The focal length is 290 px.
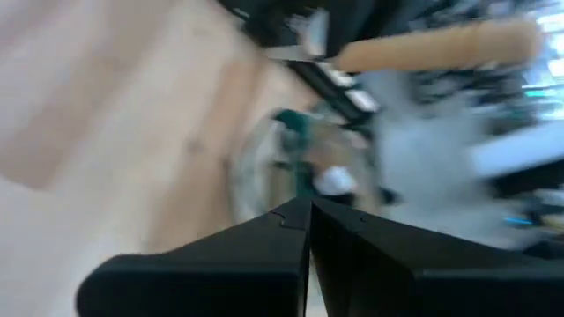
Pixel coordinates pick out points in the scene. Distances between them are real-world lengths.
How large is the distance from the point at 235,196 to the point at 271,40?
1.025ft

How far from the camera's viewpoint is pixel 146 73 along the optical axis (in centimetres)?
33.4

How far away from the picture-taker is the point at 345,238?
6.8 cm

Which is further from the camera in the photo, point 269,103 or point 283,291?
point 269,103

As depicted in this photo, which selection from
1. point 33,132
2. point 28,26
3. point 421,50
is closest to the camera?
point 421,50

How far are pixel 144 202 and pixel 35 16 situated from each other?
8.16 inches

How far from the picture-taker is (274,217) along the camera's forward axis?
0.076 m

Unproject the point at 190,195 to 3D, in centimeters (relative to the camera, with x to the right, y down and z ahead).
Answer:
(-10.2, 4.0, 31.8)

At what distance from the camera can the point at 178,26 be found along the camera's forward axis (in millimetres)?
396

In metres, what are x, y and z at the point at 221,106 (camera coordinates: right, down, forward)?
(-0.084, -0.074, 0.399)

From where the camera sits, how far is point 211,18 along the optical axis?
0.451 meters

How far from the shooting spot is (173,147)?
0.324 meters

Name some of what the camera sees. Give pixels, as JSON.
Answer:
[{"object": "wooden tool handle", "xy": [441, 44]}, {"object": "gardening bag", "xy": [303, 154]}]

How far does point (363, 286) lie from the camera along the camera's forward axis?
60 millimetres

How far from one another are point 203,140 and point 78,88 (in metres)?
0.136

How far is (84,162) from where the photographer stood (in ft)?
0.840

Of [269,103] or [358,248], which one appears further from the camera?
[269,103]
